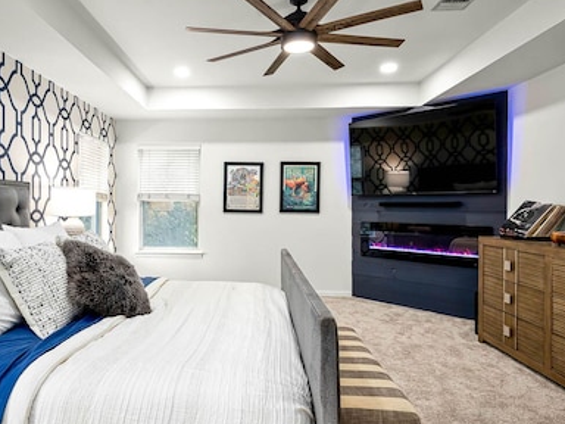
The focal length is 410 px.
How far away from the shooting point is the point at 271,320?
6.55ft

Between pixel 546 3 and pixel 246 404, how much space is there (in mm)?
3225

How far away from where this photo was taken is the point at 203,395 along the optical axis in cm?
119

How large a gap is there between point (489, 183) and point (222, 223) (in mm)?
3086

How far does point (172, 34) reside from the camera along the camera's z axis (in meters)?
3.38

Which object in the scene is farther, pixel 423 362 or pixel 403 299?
pixel 403 299

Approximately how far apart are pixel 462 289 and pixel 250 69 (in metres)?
3.26

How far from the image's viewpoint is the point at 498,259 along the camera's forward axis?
371 cm

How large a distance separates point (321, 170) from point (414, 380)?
3134 millimetres

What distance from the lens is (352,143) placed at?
211 inches

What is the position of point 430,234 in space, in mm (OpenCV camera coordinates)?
(1688, 276, 4984)

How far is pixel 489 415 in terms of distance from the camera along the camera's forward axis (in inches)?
95.2

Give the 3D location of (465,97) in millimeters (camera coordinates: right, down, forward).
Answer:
(1936, -1222, 4713)

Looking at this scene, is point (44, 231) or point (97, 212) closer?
point (44, 231)

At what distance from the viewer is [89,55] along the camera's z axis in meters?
3.07

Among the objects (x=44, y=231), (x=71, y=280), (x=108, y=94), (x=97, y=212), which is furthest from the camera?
(x=97, y=212)

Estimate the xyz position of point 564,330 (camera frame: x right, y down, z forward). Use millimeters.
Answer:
(1800, 775, 2852)

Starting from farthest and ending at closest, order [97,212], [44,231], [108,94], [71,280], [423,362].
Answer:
[97,212] > [108,94] > [423,362] > [44,231] > [71,280]

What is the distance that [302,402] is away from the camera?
1.27 metres

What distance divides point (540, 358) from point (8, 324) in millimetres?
3364

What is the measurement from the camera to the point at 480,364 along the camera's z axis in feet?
10.6

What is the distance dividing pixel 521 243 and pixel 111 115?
4586 millimetres

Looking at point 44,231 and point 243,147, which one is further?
point 243,147
